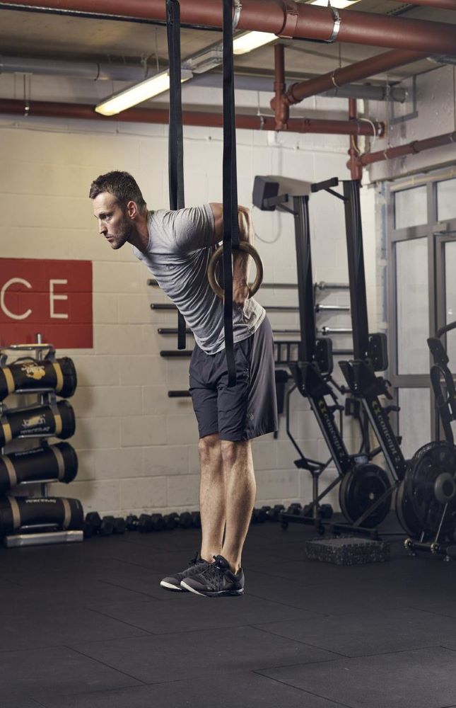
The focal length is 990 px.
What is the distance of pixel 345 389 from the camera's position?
703 centimetres

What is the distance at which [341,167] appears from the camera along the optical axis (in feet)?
26.5

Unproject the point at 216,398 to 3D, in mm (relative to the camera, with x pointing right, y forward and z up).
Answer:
(-28, 2475, -112)

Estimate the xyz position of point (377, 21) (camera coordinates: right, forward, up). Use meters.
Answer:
(0.81, 5.41, 1.80)

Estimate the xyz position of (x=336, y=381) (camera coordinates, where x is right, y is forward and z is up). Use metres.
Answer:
(0.87, 7.99, -0.22)

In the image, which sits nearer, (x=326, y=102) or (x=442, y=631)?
(x=442, y=631)

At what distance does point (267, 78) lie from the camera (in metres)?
7.19

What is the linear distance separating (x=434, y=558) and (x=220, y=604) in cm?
167

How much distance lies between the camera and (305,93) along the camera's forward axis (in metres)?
6.83

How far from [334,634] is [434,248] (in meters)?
3.98

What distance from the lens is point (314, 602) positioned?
481cm

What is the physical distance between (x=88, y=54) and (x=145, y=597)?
3.88m

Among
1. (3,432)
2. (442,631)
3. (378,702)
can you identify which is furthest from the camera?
(3,432)

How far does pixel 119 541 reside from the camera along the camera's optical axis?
22.0 feet

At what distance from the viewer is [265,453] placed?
304 inches

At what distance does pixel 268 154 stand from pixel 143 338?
177 centimetres

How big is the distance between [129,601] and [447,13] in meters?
4.09

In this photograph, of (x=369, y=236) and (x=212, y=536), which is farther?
(x=369, y=236)

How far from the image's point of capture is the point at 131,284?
24.0ft

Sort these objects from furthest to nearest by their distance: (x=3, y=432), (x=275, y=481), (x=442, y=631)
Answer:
(x=275, y=481) → (x=3, y=432) → (x=442, y=631)

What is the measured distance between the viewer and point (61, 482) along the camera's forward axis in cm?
680

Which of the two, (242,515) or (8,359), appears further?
(8,359)

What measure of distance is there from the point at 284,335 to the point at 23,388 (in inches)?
87.7
